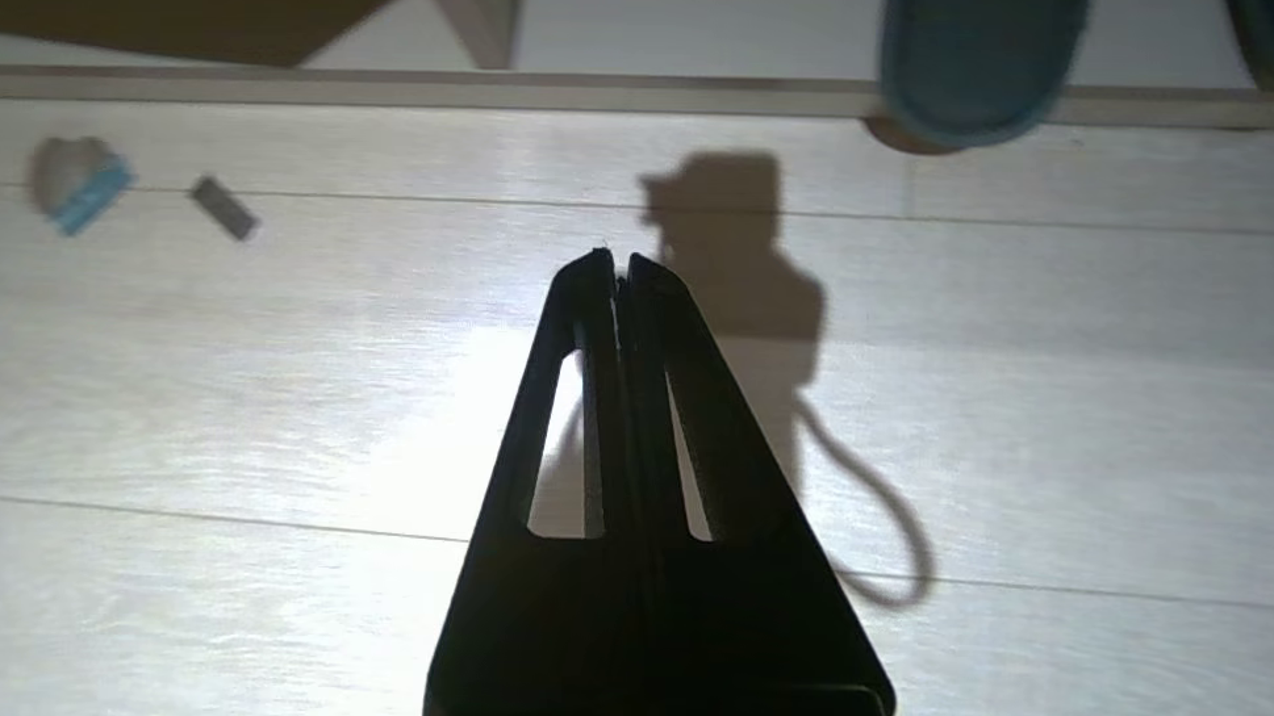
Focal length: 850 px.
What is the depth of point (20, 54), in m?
0.46
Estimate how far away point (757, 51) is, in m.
0.41
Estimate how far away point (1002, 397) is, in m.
0.47
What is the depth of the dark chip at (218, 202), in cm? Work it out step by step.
Real size ≈ 4.6 cm
Edges: (197, 183), (250, 232)
Apparent size = √((250 - 197)² + (232 - 183)²) = 72 px
Depth = focal length · real size / apparent size = 850 · 4.6 / 72 = 54.3 cm
